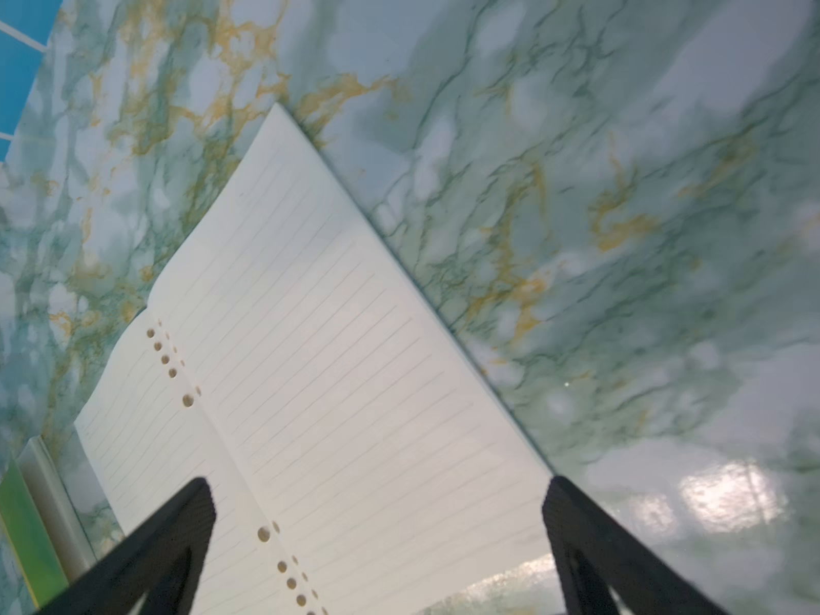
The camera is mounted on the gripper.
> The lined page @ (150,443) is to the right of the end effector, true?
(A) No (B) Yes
(A)
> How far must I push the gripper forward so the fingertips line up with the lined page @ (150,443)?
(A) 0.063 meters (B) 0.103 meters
(B)
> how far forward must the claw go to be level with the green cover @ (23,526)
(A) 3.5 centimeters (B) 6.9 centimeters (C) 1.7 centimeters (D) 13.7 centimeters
(D)
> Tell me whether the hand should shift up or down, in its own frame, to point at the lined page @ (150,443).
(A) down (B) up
(A)
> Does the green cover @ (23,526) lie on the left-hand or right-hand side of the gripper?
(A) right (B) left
(B)
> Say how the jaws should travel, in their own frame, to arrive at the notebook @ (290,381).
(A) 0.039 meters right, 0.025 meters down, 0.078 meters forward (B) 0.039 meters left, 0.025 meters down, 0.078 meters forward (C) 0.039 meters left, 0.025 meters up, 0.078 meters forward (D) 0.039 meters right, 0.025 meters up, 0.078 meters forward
(B)
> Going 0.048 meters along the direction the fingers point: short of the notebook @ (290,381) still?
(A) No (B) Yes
(B)
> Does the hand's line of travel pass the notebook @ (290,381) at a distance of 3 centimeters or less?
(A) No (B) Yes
(A)
